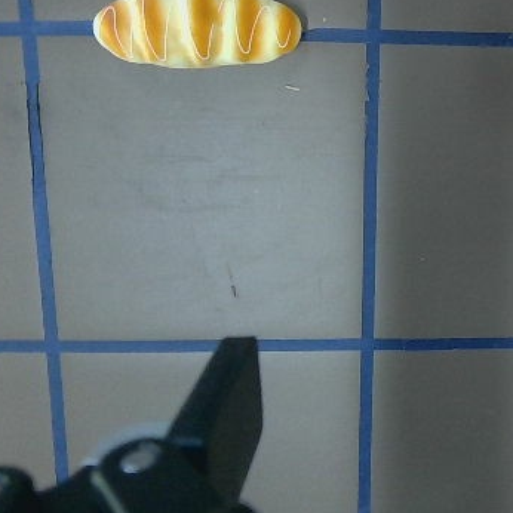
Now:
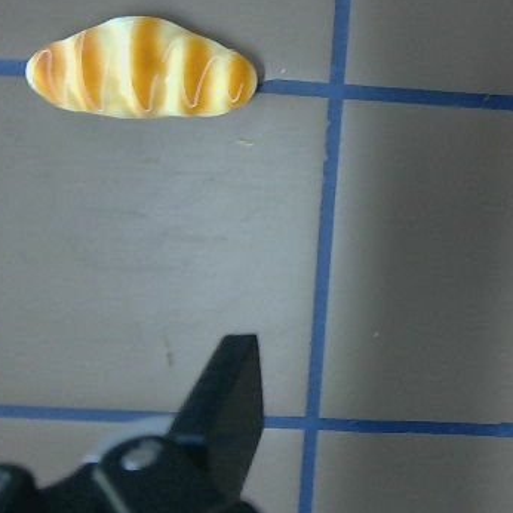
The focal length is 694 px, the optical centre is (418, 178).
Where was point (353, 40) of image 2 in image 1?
out of view
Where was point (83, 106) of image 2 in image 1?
[147, 57]
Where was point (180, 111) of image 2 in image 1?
[235, 59]
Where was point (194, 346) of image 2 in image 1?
[254, 279]
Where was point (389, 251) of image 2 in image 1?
[428, 182]
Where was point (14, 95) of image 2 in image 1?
[77, 53]
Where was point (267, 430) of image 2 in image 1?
[323, 354]
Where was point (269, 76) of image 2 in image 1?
[311, 25]
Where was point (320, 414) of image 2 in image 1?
[375, 335]
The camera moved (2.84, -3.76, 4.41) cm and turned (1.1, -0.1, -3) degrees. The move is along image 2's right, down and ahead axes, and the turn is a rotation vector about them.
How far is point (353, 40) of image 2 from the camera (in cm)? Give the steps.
Same point in image 1: out of view, so can't triangulate
Depth by eye ≈ 45.5 cm
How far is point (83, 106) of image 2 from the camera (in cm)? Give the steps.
Same point in image 1: (147, 57)
Lens distortion: small
Without the rotation = (147, 57) rotated by (-1.1, 0.1, 3) degrees = (156, 57)
Shift in x = 156 - 83 = 73 px
Pixels from centre = 156 - 418 = -262 px
Depth = (focal length * move right - pixels from centre * move ahead) / shift = (694 * 2.84 - (-262) * 4.41) / 73 = (1970.96 - (-1155.42)) / 73 = 3126.38 / 73 = 42.8 cm
